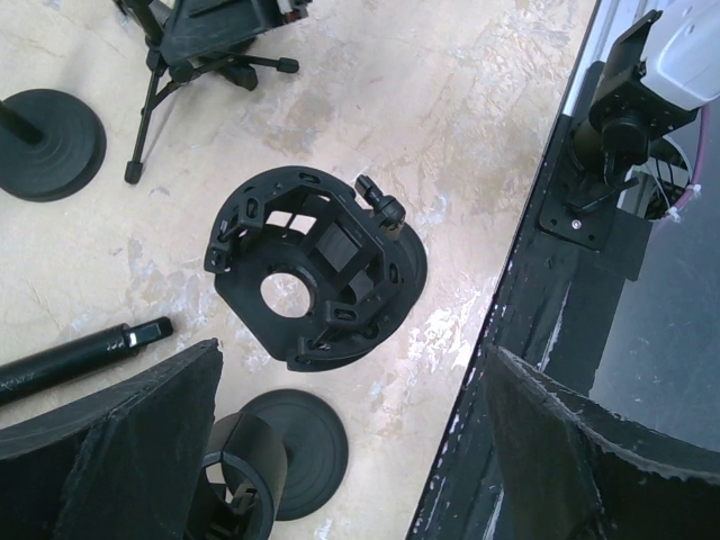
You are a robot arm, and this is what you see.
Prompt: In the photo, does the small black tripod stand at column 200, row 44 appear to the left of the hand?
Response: yep

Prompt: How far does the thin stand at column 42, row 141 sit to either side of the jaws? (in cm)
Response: left by 30.4 cm

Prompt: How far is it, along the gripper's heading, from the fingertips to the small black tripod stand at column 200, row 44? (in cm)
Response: 24.6 cm

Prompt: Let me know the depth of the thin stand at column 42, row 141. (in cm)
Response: 44.4 cm

